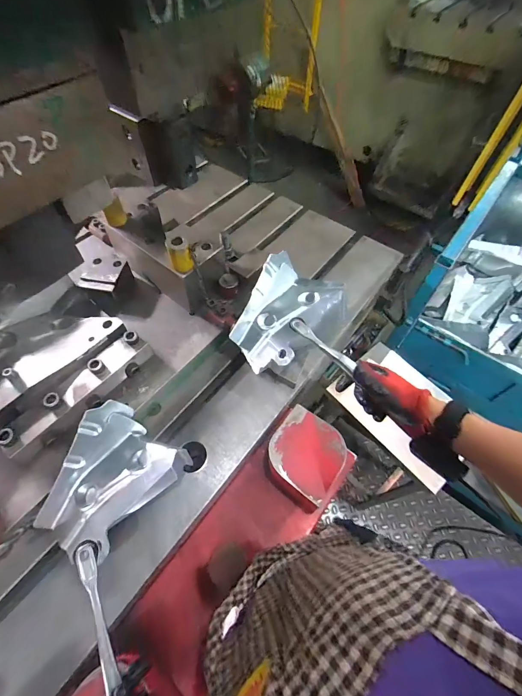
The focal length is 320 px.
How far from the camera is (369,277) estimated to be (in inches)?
28.22

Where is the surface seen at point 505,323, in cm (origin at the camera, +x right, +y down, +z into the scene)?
(81.1, -8.7, 108.9)

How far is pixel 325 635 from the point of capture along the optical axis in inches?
8.54

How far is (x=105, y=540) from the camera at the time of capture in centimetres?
44.4

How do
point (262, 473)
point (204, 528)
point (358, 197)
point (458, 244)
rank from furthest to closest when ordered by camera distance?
point (358, 197), point (458, 244), point (262, 473), point (204, 528)

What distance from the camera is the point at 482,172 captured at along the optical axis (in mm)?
656

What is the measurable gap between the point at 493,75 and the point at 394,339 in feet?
5.051

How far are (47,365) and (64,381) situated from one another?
41mm

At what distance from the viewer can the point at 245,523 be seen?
22.03 inches

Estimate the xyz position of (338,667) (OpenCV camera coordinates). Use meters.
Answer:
(0.044, 0.185, 0.200)

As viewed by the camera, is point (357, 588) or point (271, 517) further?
point (271, 517)

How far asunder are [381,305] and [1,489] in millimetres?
877

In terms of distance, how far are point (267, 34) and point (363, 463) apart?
2.473 metres

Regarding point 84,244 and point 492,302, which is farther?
point 492,302

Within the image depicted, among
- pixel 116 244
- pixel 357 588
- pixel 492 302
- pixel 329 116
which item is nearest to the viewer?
pixel 357 588

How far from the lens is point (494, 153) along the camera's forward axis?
63.7 centimetres

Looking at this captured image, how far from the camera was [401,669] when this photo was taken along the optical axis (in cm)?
18.5

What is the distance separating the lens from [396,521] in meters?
1.200

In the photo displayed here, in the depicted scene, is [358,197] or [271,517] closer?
[271,517]

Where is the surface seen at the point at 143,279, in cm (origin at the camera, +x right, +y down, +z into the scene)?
(-25.2, -14.9, 66.7)

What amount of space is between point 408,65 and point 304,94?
2.226ft

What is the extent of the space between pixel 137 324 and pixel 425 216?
240.4cm

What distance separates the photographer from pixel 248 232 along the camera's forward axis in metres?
0.814
